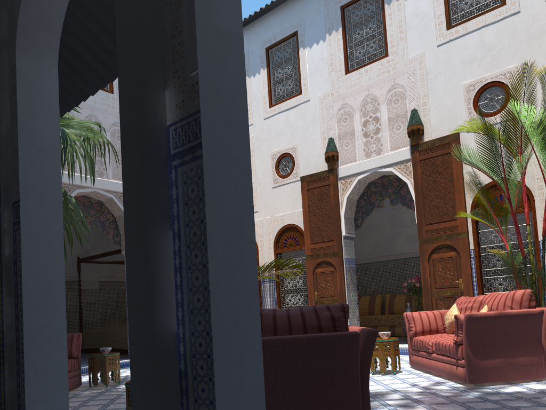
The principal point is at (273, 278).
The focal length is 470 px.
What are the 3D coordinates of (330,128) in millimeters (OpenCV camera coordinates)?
(804, -2089, 6492)

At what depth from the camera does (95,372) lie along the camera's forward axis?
4.57m

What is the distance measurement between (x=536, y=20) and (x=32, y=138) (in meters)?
5.26

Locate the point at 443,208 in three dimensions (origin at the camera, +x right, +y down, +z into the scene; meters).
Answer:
(1.97, -0.81, 5.39)

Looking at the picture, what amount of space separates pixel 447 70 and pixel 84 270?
6763mm

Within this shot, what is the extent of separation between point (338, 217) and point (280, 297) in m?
1.57

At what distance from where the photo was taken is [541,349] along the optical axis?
350 cm

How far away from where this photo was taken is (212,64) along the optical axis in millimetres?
1029

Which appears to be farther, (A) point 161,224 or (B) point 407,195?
(B) point 407,195

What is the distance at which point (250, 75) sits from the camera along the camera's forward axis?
7.52 meters

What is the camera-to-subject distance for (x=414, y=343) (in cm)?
448

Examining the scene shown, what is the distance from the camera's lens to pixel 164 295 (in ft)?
4.11

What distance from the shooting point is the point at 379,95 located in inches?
237

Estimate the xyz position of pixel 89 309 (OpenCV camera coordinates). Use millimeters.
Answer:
(-3476, 576, 8839)

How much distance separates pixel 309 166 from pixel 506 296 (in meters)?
3.75

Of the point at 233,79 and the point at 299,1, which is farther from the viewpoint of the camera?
the point at 299,1

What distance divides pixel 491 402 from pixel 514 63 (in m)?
3.88

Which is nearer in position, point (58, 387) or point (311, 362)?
point (58, 387)

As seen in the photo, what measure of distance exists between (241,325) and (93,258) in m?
7.75

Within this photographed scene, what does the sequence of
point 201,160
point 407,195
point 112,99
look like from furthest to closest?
point 112,99, point 407,195, point 201,160

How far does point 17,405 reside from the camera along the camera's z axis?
2.02 meters

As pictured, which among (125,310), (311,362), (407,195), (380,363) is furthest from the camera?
(125,310)

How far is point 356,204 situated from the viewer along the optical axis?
6539 millimetres
